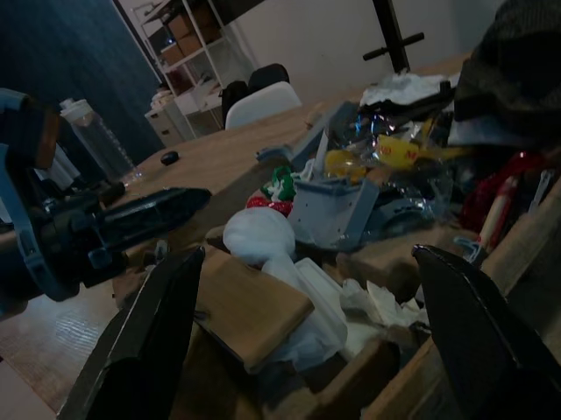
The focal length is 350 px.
**Question:** From this photo, how wide is the crumpled white wad? Use a full sentence.
**Answer:** The crumpled white wad is roughly 44 mm across.

**Question:** What's the distance from my viewpoint to the crumpled white wad? Use a full sentence.
**Answer:** From the viewpoint of this photo, the crumpled white wad is 206 mm away.

